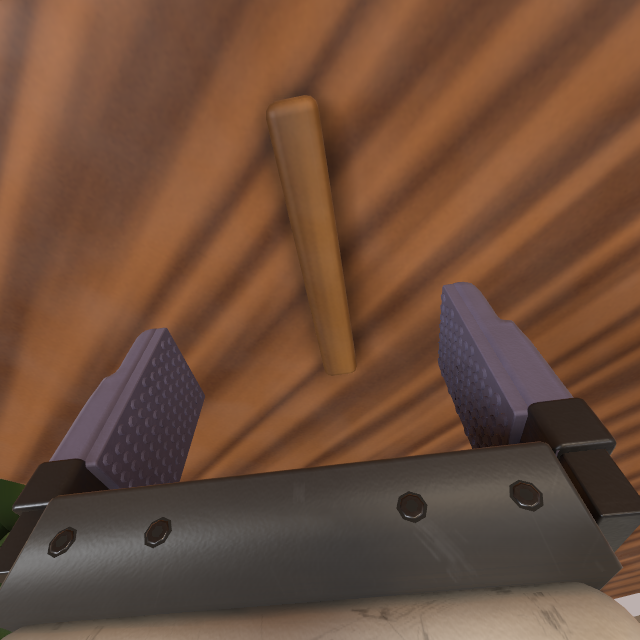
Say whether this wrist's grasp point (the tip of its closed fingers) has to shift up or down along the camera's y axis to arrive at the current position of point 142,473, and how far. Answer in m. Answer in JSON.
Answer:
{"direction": "down", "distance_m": 0.033}

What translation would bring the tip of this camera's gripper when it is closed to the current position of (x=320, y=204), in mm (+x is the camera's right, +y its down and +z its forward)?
(4, -63, 31)

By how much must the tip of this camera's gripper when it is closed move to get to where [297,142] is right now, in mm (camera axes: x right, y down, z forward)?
(-6, -84, 15)

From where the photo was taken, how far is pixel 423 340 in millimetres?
233

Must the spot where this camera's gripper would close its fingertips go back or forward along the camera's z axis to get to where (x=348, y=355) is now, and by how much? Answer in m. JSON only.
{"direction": "forward", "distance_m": 0.091}

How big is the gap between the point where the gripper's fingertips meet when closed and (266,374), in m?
0.13

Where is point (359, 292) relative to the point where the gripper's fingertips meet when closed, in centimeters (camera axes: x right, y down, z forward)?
(2.7, -2.6, 7.7)

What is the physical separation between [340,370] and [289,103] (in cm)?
15.2

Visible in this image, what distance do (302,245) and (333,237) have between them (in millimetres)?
16

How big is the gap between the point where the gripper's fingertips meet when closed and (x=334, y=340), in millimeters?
84

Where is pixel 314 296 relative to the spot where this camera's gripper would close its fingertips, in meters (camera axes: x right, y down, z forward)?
(0.001, -0.023, 0.063)

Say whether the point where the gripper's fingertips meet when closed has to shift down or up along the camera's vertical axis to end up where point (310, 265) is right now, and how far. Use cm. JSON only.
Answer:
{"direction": "up", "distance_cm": 3.8}

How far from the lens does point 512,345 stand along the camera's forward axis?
88 mm

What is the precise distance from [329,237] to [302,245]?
14mm

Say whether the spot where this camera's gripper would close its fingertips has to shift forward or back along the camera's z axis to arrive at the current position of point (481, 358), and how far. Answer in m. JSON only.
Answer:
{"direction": "back", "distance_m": 0.042}

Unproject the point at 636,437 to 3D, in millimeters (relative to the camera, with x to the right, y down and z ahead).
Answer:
(278, 103, 309)

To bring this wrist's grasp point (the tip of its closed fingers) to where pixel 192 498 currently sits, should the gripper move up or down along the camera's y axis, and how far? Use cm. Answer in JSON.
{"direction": "down", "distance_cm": 2.3}

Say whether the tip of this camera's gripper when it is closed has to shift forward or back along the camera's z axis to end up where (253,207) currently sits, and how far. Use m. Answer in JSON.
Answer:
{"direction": "forward", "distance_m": 0.045}

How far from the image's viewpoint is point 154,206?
174 millimetres

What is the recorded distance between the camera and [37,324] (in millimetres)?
218
